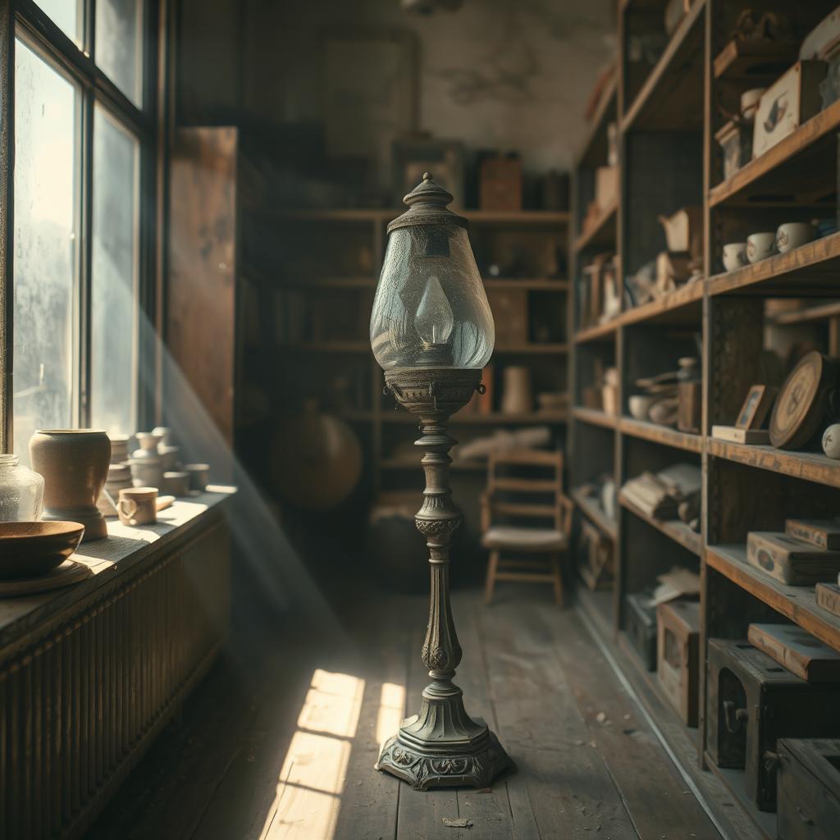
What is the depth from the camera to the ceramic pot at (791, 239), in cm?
199.2
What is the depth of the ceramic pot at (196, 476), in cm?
337.9
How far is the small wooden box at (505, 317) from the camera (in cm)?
538.7
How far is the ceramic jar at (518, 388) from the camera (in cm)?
529.3
